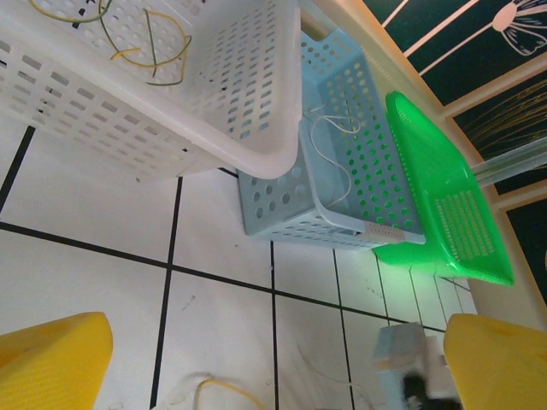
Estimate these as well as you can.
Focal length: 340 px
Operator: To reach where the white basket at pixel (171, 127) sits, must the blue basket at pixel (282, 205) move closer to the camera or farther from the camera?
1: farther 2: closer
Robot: 2: closer
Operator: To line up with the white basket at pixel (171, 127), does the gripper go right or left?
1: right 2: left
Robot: 2: left
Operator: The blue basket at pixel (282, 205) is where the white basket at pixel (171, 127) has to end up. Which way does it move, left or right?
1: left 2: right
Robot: 2: right
